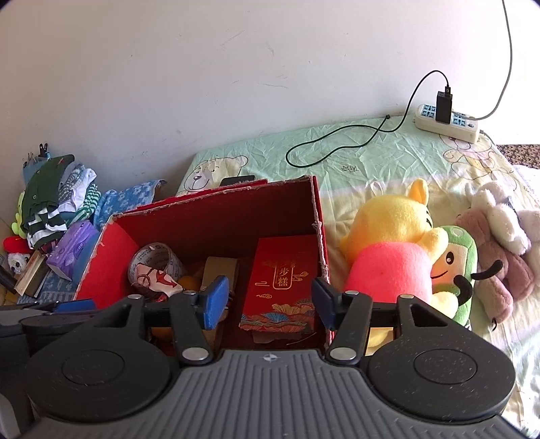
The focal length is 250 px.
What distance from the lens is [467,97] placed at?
493mm

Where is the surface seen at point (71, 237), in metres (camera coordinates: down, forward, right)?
(0.049, 0.484, -0.503)

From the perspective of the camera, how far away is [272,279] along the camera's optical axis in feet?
0.963

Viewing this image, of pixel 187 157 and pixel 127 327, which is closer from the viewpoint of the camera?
pixel 127 327

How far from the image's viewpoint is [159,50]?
1.532 feet

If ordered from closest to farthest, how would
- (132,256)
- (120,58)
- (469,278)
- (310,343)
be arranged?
(469,278) → (310,343) → (132,256) → (120,58)

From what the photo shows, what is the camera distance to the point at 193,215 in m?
0.316

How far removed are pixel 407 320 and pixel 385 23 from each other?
2.048 feet

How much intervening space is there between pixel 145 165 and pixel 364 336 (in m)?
0.810

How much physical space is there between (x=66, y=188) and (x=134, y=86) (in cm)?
33.5

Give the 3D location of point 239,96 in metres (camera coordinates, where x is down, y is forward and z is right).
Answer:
(-0.301, 0.569, -0.078)

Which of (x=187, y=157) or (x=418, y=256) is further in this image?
(x=187, y=157)

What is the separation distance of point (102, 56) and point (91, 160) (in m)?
0.379

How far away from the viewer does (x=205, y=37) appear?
455 mm

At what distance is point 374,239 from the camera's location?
0.817 ft

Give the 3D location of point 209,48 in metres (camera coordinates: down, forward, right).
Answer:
(-0.394, 0.476, -0.145)

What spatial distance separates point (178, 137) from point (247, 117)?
0.673 ft

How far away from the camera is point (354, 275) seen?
0.786ft

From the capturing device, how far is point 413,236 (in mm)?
233

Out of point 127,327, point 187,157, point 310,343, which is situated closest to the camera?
point 127,327

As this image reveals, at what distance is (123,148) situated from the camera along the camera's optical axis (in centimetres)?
66.9

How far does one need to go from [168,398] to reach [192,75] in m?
0.644

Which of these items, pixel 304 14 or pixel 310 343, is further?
pixel 304 14
